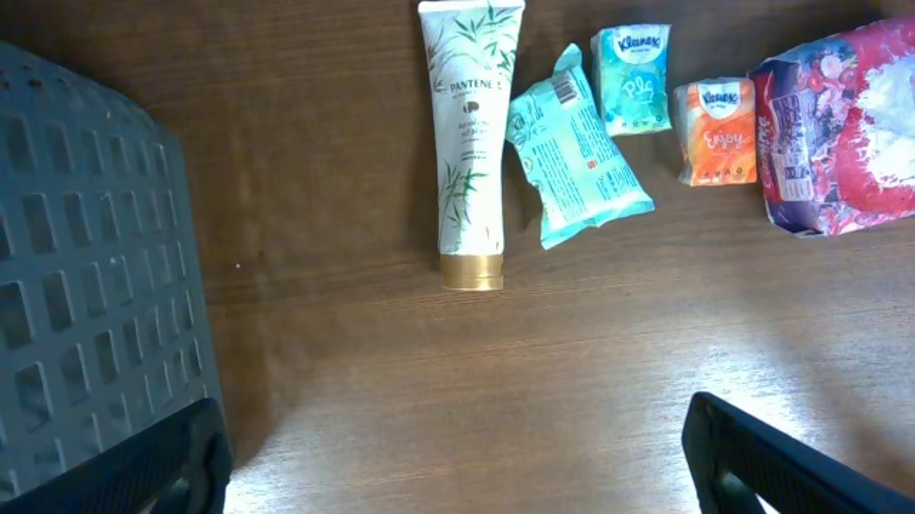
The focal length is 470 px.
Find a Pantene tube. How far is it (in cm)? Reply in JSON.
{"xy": [472, 27], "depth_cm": 32.8}
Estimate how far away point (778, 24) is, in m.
0.350
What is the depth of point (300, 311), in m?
0.383
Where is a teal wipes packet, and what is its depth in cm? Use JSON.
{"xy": [574, 163], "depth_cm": 32.7}
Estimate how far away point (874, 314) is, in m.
0.386
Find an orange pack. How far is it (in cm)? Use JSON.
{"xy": [716, 113], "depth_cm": 33.3}
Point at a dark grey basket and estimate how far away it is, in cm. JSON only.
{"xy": [106, 344], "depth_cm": 24.2}
